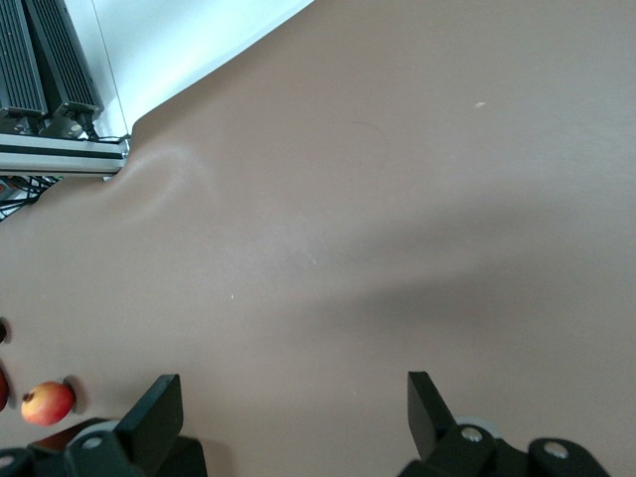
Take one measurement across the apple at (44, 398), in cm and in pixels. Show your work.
Physical size ~ 7.6 cm
Edges: (36, 386), (58, 420)
Size in the image = sqrt((58 - 36)**2 + (420 - 386)**2) = 40 px
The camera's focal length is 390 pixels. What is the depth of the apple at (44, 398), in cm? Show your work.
Depth = focal length * physical size / size in the image = 390 * 7.6 / 40 = 74.1 cm
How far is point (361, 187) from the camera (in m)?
0.402
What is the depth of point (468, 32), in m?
0.334
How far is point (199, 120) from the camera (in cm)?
50.3
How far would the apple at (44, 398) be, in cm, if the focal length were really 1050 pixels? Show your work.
Depth = focal length * physical size / size in the image = 1050 * 7.6 / 40 = 199.5 cm
